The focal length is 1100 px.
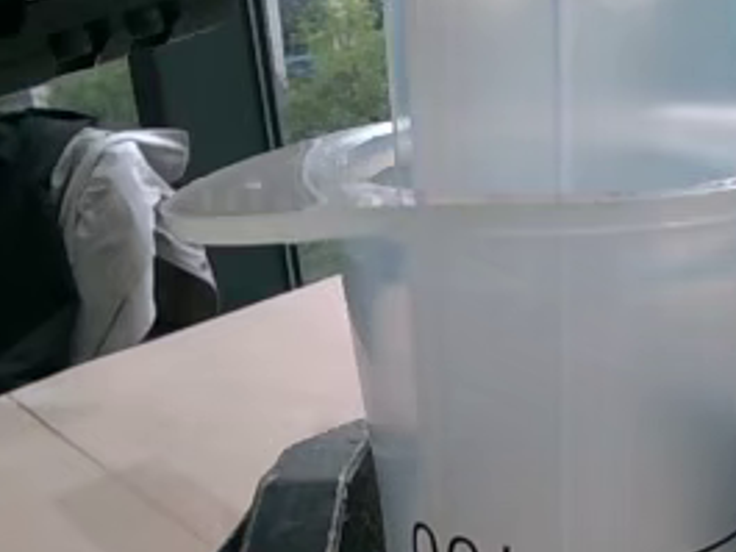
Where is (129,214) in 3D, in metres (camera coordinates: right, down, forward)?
(-0.224, -0.055, 1.079)

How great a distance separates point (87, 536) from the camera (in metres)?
0.467

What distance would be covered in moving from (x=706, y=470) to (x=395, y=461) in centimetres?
2.3

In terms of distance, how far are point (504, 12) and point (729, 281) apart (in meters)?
0.023

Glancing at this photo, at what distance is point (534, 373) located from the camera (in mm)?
74

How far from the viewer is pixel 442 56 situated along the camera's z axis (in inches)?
2.93

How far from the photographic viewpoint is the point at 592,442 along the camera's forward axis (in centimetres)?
7.5

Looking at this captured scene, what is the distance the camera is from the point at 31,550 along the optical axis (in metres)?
0.462

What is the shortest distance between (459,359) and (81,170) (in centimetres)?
107.7

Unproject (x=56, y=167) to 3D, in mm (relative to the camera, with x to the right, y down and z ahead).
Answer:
(-304, -104, 1130)

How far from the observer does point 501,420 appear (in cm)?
7.6

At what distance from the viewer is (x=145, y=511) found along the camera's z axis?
1.580ft

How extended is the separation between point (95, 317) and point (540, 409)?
103.7 cm

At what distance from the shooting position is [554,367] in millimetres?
74

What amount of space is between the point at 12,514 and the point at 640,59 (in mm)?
472

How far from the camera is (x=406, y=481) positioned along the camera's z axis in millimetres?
82

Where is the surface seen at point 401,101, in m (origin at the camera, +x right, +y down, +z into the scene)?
(0.002, -0.012, 0.078)

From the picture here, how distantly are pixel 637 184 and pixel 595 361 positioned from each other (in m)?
0.012
